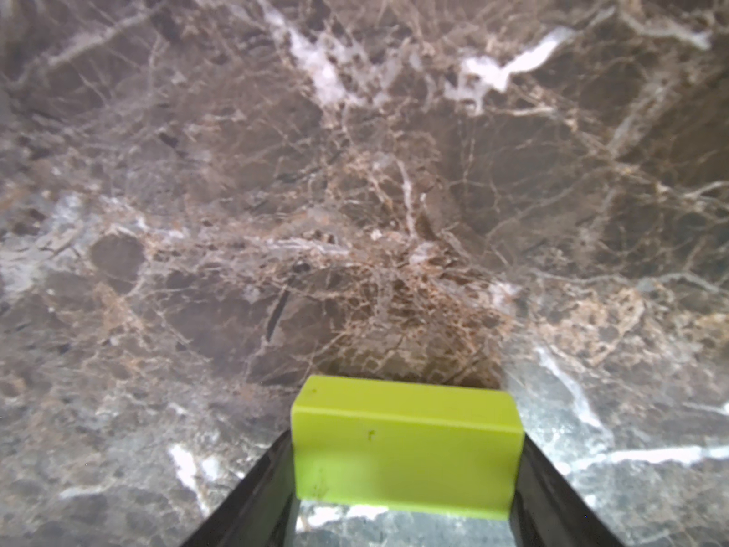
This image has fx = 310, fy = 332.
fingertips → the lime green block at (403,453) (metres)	0.016
